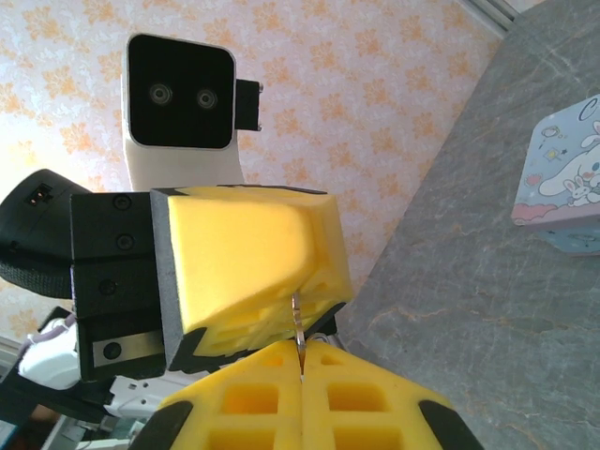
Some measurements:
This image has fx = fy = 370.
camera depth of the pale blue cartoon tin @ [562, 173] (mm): 325
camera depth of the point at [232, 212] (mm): 82
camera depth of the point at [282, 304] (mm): 85
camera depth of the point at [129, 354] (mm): 132
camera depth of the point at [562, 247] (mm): 353
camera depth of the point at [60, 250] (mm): 185
